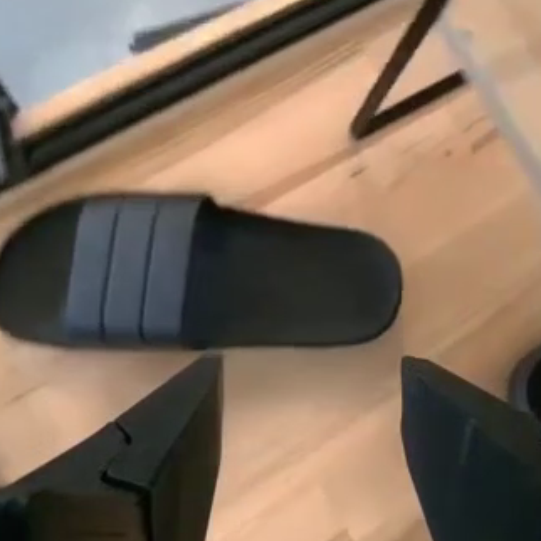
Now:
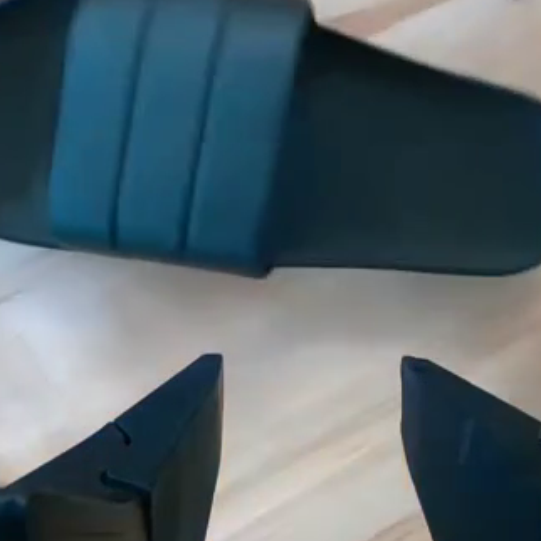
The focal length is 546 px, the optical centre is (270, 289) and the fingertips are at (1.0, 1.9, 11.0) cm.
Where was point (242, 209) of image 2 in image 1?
[172, 307]
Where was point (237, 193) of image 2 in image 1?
[168, 298]
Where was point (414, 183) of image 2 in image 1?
[288, 290]
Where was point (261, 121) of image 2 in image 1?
[178, 259]
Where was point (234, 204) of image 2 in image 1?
[167, 304]
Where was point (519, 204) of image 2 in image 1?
[359, 296]
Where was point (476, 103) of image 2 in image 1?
[323, 238]
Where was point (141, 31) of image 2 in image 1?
[114, 221]
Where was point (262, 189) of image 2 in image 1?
[182, 295]
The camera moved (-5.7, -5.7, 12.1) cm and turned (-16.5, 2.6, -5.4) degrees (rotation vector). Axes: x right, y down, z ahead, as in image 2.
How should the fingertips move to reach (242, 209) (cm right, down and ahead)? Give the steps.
In image 1: (172, 307)
Lens distortion: small
Without the rotation = (172, 307) rotated by (16.5, -2.6, 5.4) degrees = (148, 135)
Shift in x = 148 - 242 = -94 px
Pixels from centre = 148 - 270 = -122 px
Depth = (focal length * move right - pixels from centre * move ahead) / shift = (546 * (-5.7) - (-122) * 12.1) / (-94) = (-3112.2 - (-1476.2)) / (-94) = -1636 / (-94) = 17.4 cm
Right of the camera = (x - centre x) * depth / focal length = (242 - 270) * 17.4 / 546 = -0.9 cm
Down from the camera = (y - centre y) * depth / focal length = (209 - 289) * 17.4 / 546 = -2.5 cm
From the fingertips = (right, down, depth) - fingertips = (-0.9, -2.5, 17.4) - (1.0, 1.9, 11.0) = (-1.9, -4.4, 6.4) cm
Between the fingers? no
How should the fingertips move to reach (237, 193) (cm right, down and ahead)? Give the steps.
In image 1: (168, 298)
Lens distortion: small
Without the rotation = (168, 298) rotated by (16.5, -2.6, 5.4) degrees = (145, 125)
Shift in x = 145 - 237 = -92 px
Pixels from centre = 145 - 270 = -125 px
Depth = (focal length * move right - pixels from centre * move ahead) / shift = (546 * (-5.7) - (-125) * 12.1) / (-92) = (-3112.2 - (-1512.5)) / (-92) = -1599.7 / (-92) = 17.4 cm
Right of the camera = (x - centre x) * depth / focal length = (237 - 270) * 17.4 / 546 = -1.1 cm
Down from the camera = (y - centre y) * depth / focal length = (193 - 289) * 17.4 / 546 = -3.1 cm
From the fingertips = (right, down, depth) - fingertips = (-1.1, -3.1, 17.4) - (1.0, 1.9, 11.0) = (-2.1, -5.0, 6.4) cm
Between the fingers? no
